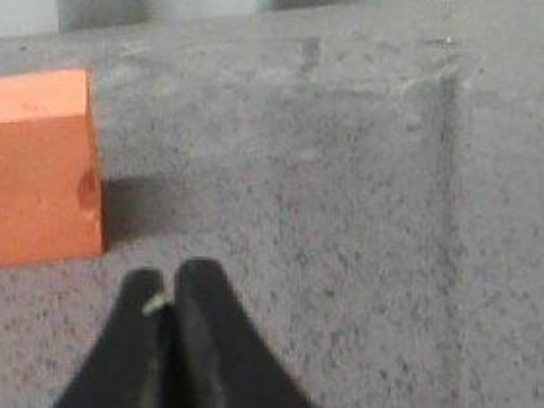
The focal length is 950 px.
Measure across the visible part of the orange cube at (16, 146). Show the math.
Real size ≈ 8.1 cm
Endpoints: (8, 76), (30, 261)
Size in the image = sqrt((30 - 8)^2 + (261 - 76)^2) = 186 px
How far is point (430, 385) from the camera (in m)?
0.291
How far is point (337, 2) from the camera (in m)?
0.752
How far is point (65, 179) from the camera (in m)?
0.380
